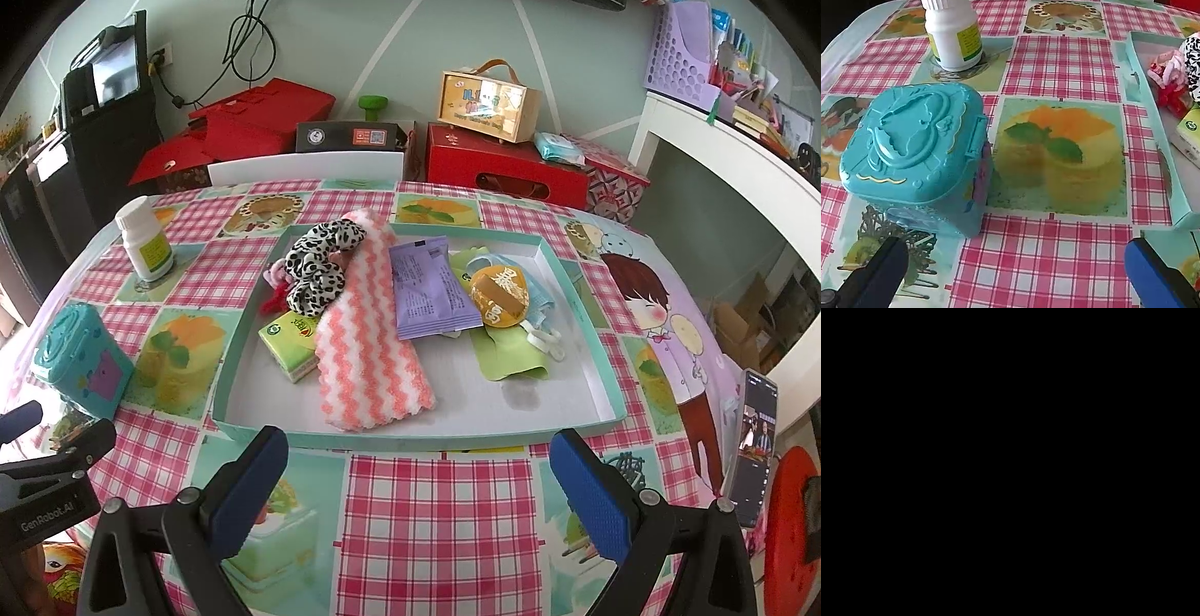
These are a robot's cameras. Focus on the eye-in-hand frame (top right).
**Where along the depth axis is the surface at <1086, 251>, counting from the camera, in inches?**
6.8 in

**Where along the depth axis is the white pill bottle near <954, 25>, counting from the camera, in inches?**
9.9 in

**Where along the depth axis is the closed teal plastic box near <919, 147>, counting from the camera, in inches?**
5.0 in

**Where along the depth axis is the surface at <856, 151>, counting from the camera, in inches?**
5.4 in

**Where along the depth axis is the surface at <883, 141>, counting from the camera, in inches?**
5.1 in

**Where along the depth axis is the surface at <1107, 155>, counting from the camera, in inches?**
8.4 in

